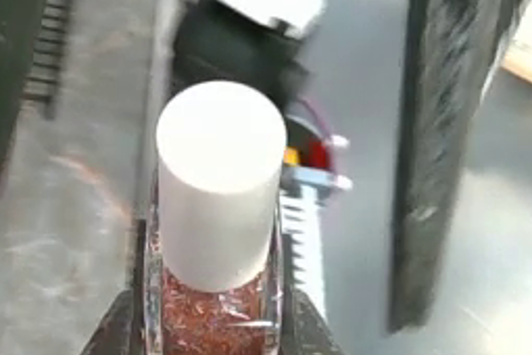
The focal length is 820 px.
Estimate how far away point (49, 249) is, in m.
0.532
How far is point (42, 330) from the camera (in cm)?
49.8
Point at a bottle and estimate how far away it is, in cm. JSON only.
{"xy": [213, 232], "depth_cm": 10.3}
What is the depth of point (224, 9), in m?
0.492
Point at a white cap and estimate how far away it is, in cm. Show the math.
Position in the image: (220, 132)
Opposite edges: (159, 186), (278, 186)
Size in the image = 278 - 159 = 119 px
Actual size: about 1.4 cm
Distance from the camera = focal length * actual size / size in the image = 820 * 1.4 / 119 = 9.6 cm
